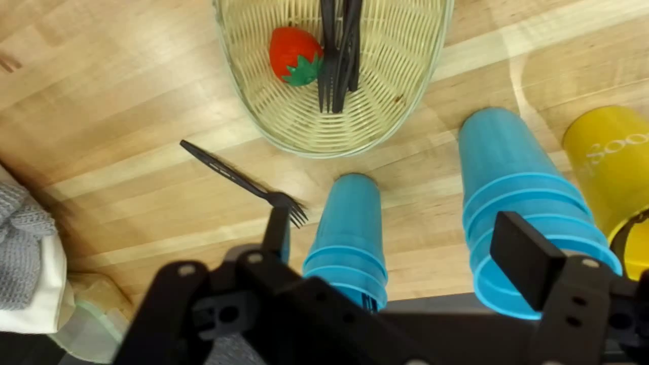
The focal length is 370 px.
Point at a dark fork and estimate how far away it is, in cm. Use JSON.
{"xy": [232, 174], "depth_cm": 42.3}
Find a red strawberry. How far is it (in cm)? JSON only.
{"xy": [291, 50], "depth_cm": 28.0}
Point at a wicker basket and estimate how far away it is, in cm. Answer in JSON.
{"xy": [390, 92], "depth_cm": 30.6}
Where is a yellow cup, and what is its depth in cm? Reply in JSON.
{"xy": [608, 161], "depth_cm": 27.3}
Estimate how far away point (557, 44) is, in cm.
29.3
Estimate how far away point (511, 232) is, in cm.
14.5
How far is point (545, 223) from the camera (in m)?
0.206
